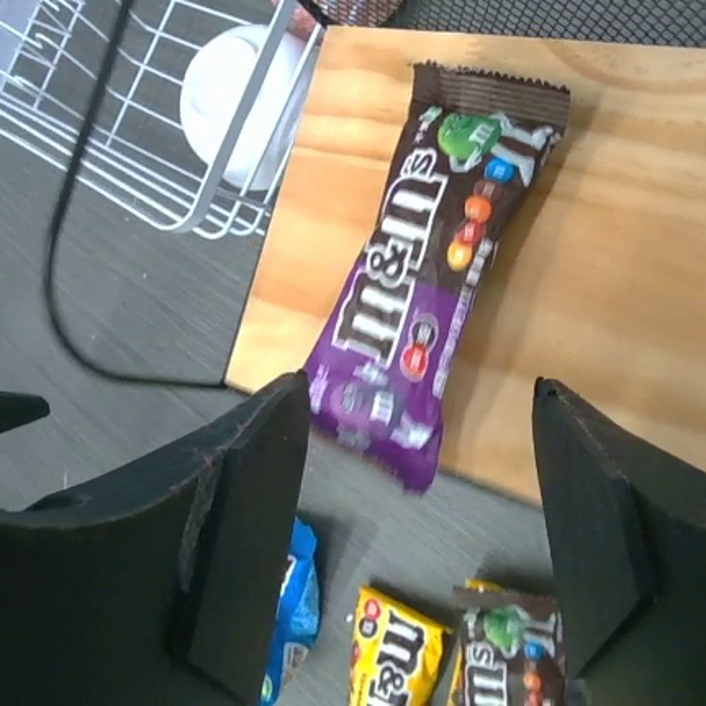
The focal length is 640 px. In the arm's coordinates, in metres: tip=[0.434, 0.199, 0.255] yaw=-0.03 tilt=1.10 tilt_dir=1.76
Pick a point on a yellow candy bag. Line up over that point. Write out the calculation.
Yellow candy bag: at (398, 644)
Spot straight below the gripper: (498, 401)
Offset right in the image ≈ -0.107 m
Offset up in the image ≈ -0.131 m
Image right, in the arm's axes = (cos(yaw), sin(yaw)) = (cos(-0.03), sin(-0.03)) = (1.000, -0.030)
Image up, in the arm's axes = (-sin(yaw), cos(yaw)) = (0.030, 1.000)
Move = offset right · image right + offset up · image up = -0.107 · (1.000, -0.030) + (-0.131) · (0.030, 1.000) = (-0.111, -0.128) m
Goal = tip + move = (0.434, 0.199) + (-0.111, -0.128) = (0.323, 0.071) m
Distance to move = √((-0.111)² + (-0.128)²) = 0.169 m
Lined up before the move (within 0.02 m)? 0.169 ≥ 0.02, so no
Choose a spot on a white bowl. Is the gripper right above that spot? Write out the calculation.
White bowl: at (220, 67)
Spot straight below the gripper: (498, 401)
Offset right in the image ≈ -0.202 m
Offset up in the image ≈ 0.211 m
Image right, in the arm's axes = (cos(yaw), sin(yaw)) = (cos(-0.03), sin(-0.03)) = (1.000, -0.030)
Image up, in the arm's axes = (-sin(yaw), cos(yaw)) = (0.030, 1.000)
Move = offset right · image right + offset up · image up = -0.202 · (1.000, -0.030) + 0.211 · (0.030, 1.000) = (-0.196, 0.217) m
Goal = tip + move = (0.434, 0.199) + (-0.196, 0.217) = (0.238, 0.416) m
Distance to move = √((-0.196)² + 0.217²) = 0.292 m
Lined up (within 0.02 m)? 0.292 ≥ 0.02, so no
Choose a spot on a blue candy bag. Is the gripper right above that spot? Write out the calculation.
Blue candy bag: at (297, 631)
Spot straight below the gripper: (498, 401)
Offset right in the image ≈ -0.181 m
Offset up in the image ≈ -0.135 m
Image right, in the arm's axes = (cos(yaw), sin(yaw)) = (cos(-0.03), sin(-0.03)) = (1.000, -0.030)
Image up, in the arm's axes = (-sin(yaw), cos(yaw)) = (0.030, 1.000)
Move = offset right · image right + offset up · image up = -0.181 · (1.000, -0.030) + (-0.135) · (0.030, 1.000) = (-0.185, -0.130) m
Goal = tip + move = (0.434, 0.199) + (-0.185, -0.130) = (0.249, 0.069) m
Distance to move = √((-0.185)² + (-0.130)²) = 0.226 m
Lined up (within 0.02 m)? 0.226 ≥ 0.02, so no
